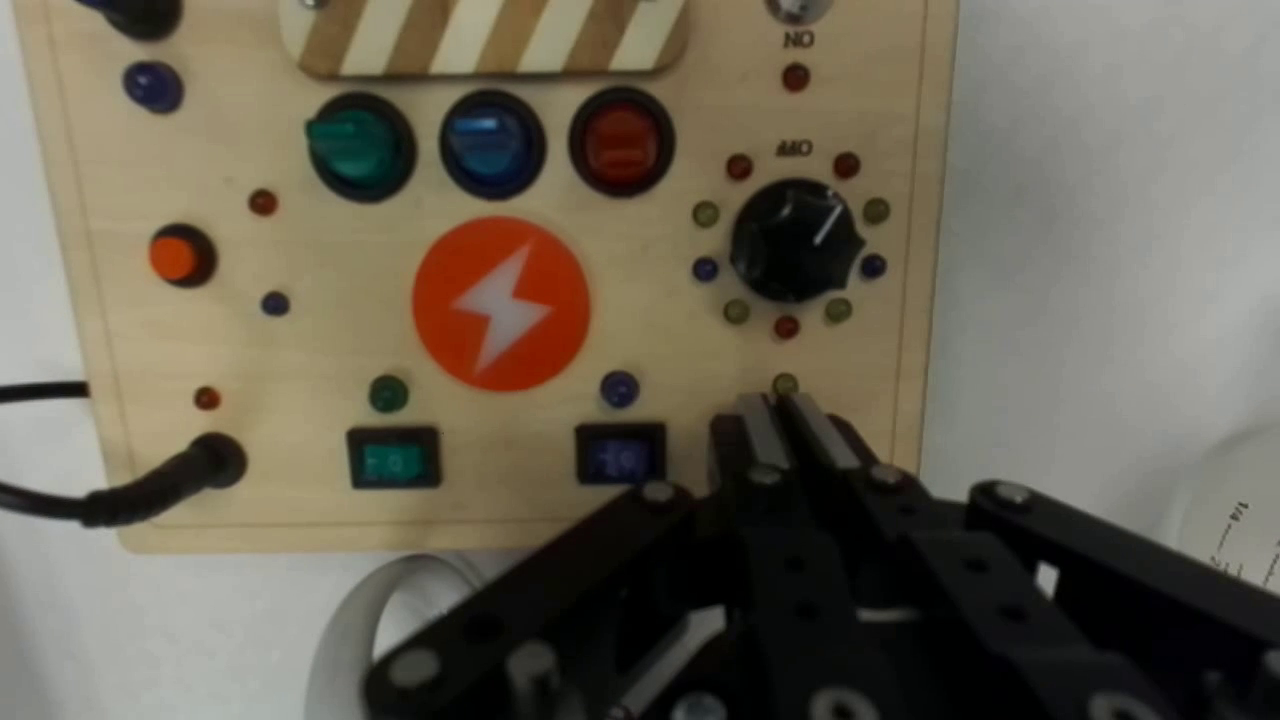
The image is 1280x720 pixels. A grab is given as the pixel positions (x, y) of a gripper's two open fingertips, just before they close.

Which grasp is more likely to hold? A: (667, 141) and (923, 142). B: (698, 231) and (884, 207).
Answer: B

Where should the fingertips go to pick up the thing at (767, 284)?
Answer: [[670, 242], [919, 235]]

